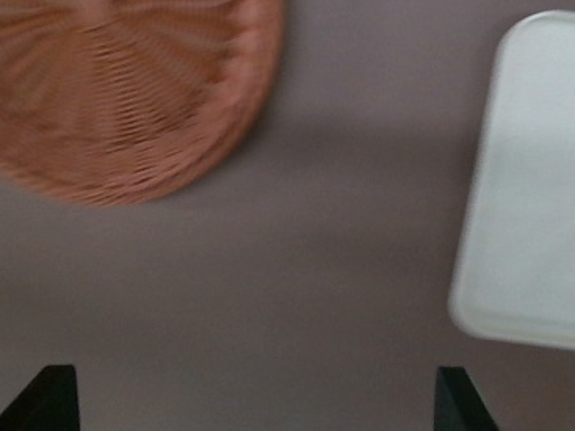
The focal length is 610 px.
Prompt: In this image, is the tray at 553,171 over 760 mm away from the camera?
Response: no

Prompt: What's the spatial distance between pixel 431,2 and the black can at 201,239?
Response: black can not visible

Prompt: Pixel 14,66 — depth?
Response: 485 mm

